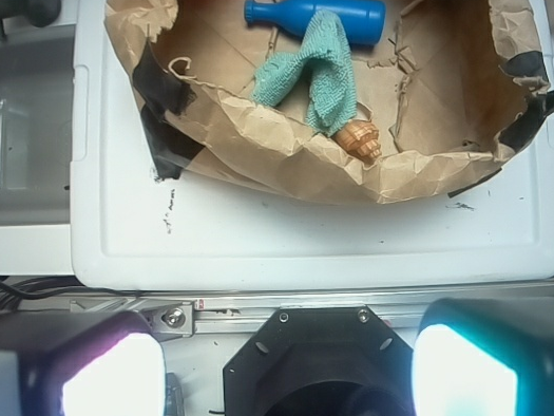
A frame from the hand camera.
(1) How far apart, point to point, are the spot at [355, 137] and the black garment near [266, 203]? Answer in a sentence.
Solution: I don't see the black garment anywhere in the frame.
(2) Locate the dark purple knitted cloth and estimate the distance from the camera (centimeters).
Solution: I'd need a view that shows the dark purple knitted cloth, and this one doesn't.
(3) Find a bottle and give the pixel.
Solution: [362, 21]
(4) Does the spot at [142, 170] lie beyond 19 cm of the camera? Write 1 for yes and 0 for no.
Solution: 1
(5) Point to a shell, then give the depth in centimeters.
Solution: [359, 140], 26.8 cm
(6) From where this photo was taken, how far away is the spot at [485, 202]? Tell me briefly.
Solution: Looks like 29.6 cm.
